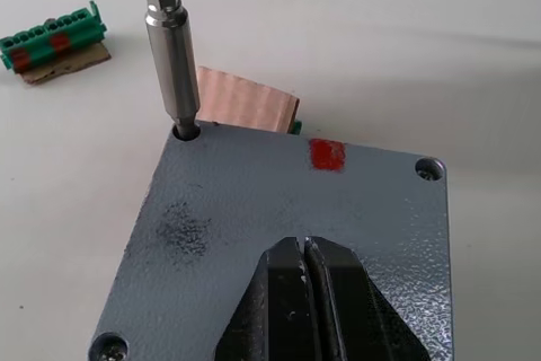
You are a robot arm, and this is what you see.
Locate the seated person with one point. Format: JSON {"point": null}
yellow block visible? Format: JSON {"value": false}
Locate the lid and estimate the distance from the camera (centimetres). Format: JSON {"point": [282, 230], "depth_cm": 10.6}
